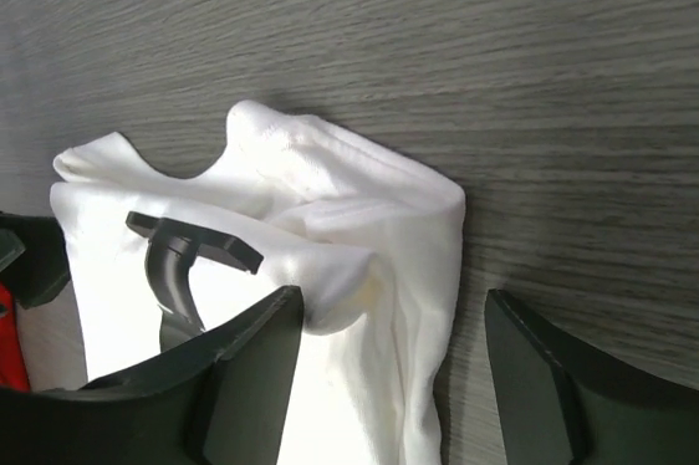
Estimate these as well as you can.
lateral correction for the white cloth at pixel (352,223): left
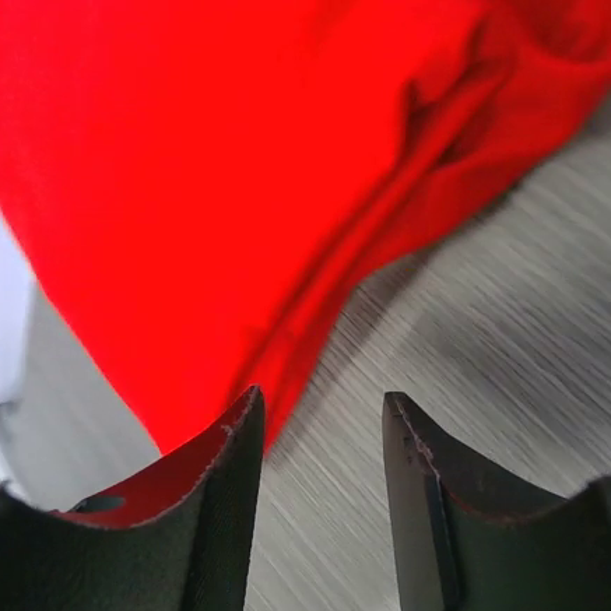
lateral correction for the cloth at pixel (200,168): left
